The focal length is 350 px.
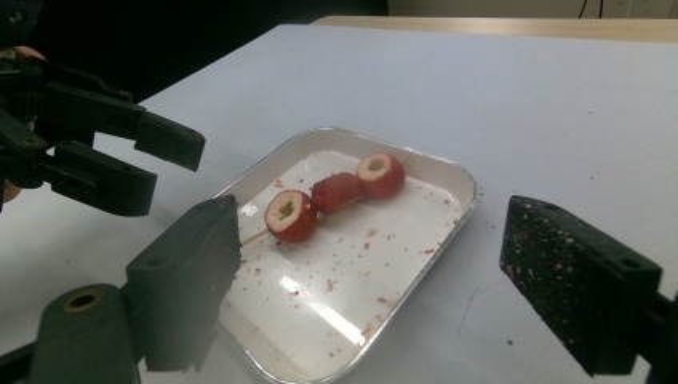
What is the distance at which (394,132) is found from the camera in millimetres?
276

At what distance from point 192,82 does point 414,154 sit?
39.5 centimetres

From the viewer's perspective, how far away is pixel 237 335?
17.3 cm

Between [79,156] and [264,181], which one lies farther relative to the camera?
[264,181]

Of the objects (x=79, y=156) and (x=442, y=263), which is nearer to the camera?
(x=79, y=156)

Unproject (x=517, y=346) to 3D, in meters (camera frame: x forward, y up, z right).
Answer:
(0.141, -0.063, 0.073)

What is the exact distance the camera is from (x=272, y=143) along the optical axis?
310 millimetres

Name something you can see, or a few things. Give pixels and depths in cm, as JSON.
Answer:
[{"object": "tray", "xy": [336, 312], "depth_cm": 16.9}, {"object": "fruits", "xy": [290, 215], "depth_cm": 19.9}]

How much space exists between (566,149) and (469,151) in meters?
0.058

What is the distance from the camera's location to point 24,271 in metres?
0.259

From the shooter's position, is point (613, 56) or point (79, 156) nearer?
point (79, 156)

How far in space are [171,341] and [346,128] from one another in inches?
9.82

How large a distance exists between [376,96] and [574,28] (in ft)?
0.826

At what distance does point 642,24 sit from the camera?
35.2 cm

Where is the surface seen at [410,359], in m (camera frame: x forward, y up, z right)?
(0.148, -0.072, 0.030)

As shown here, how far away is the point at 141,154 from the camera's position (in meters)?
0.358

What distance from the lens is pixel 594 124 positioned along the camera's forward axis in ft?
0.744

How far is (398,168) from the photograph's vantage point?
21.1 centimetres
